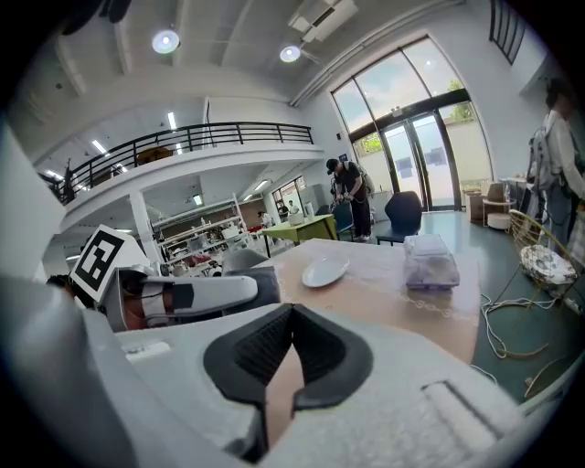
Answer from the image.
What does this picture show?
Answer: A wide-angle view past a gripper's black jaws shows a table with a pale plate and a plastic-wrapped item, in a high-ceilinged room with people, chairs, a railed balcony and tall glass doors.
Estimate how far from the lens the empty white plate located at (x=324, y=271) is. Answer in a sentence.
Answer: Seen from the camera, the empty white plate located at (x=324, y=271) lies at a depth of 1.3 feet.
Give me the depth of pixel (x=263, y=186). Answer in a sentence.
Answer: Looking through the camera, pixel (x=263, y=186) is about 16.7 feet away.
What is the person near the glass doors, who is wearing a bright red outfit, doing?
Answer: The person near the glass doors is wearing dark clothes, not a bright red outfit, and is standing with their head bent down.
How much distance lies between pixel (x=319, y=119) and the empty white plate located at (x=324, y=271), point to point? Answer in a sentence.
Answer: The actual distance between pixel (x=319, y=119) and the empty white plate located at (x=324, y=271) is close to 17.3 feet.
